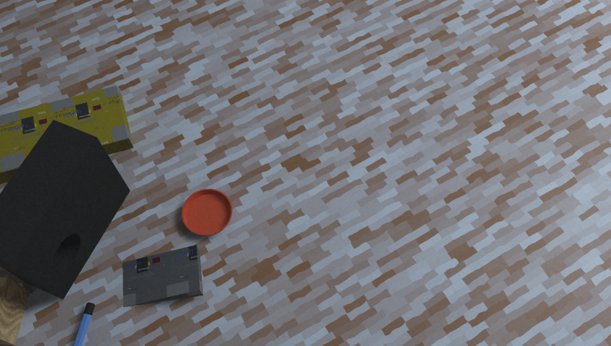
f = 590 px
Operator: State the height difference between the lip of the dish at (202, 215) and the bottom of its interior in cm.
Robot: 0.8 cm
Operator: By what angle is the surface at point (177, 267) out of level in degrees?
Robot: 15°
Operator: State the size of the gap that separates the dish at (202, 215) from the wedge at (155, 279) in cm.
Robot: 1.7 cm
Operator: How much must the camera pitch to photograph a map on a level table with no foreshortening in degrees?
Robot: 26°
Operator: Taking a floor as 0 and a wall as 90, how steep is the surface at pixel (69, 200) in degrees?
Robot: 90°
